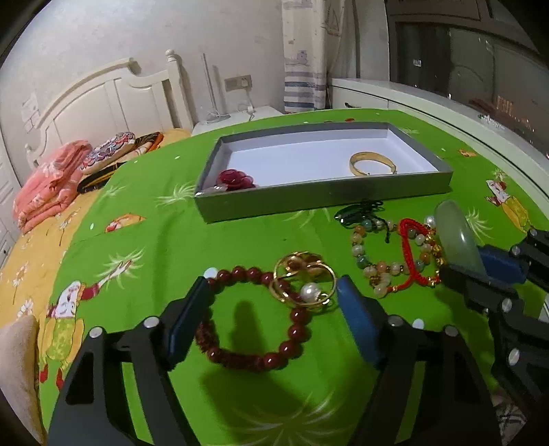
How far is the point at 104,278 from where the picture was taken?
167 mm

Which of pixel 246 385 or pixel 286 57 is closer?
pixel 246 385

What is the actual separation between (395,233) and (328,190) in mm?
74

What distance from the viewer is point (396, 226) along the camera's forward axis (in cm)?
17.3

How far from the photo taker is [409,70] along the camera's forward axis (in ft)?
2.395

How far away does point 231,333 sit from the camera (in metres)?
0.126

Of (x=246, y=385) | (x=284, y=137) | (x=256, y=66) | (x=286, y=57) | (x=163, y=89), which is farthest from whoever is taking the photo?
(x=256, y=66)

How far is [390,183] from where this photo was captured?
0.605 ft

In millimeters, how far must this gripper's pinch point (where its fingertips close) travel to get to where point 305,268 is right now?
31

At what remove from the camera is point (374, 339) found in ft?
0.215

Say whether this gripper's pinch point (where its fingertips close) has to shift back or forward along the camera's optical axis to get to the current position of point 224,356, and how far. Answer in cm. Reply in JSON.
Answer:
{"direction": "back", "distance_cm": 2.3}

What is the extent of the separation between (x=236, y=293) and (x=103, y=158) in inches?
43.06

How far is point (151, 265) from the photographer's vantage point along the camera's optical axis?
0.175 meters

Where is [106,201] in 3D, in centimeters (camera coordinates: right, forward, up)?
(-30.1, 29.1, 4.4)

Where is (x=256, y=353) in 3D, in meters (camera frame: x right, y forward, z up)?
(-0.011, 0.115, -0.080)

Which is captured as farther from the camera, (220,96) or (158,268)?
(220,96)

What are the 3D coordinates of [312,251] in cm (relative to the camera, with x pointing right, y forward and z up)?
(3.1, 16.9, -2.1)

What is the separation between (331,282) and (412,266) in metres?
0.063

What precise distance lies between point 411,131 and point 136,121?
1.491 m

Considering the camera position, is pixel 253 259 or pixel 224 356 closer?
pixel 224 356

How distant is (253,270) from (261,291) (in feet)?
0.054

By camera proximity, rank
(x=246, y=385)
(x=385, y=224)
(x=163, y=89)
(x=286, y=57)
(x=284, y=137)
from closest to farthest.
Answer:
(x=246, y=385) → (x=385, y=224) → (x=284, y=137) → (x=286, y=57) → (x=163, y=89)

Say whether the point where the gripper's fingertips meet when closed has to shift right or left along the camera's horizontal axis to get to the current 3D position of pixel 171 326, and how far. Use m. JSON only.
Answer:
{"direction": "left", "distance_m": 0.040}

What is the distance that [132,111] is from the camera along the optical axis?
1011mm

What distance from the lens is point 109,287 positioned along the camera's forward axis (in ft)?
0.522

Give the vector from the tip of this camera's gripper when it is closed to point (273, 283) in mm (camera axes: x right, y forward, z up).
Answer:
(0, 10, -4)

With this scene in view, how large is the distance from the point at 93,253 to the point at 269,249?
0.760 ft
